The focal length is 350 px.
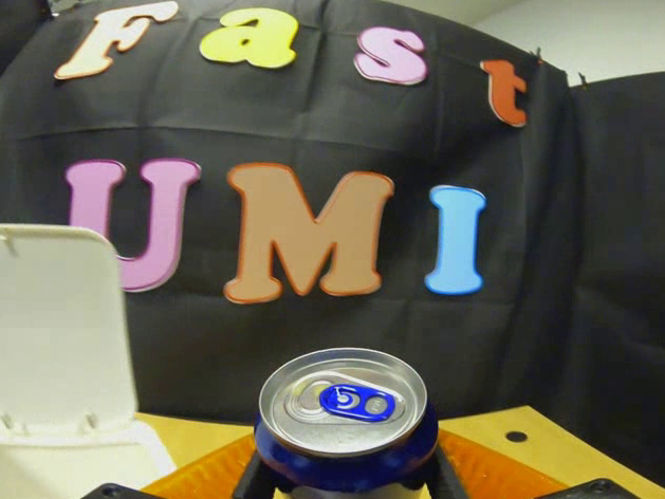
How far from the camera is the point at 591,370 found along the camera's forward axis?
0.634 meters

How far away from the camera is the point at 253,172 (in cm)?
61.6

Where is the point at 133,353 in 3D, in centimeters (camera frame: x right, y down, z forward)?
(-41.0, 23.0, 56.5)

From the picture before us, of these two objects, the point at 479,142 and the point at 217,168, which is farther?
the point at 479,142

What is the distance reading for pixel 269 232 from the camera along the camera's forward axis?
2.070 ft

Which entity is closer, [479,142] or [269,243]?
[269,243]

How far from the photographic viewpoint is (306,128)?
0.645m

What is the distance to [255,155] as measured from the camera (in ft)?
2.033

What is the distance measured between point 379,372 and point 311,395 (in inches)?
1.06

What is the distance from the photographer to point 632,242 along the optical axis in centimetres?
57.3

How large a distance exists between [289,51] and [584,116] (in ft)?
2.796

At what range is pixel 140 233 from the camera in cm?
56.2

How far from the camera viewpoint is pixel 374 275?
70.0 cm

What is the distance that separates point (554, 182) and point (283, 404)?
931 mm

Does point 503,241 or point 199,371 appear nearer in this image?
point 199,371

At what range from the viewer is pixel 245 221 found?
61.8cm

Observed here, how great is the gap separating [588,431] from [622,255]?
0.556 m

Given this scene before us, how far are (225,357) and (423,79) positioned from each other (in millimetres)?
854

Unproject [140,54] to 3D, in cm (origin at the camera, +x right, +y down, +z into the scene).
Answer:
(-44.3, -51.0, 54.1)

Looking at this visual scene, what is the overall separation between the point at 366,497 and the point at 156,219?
617 millimetres

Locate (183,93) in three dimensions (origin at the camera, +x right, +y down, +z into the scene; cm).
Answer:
(-31.1, -36.9, 57.4)
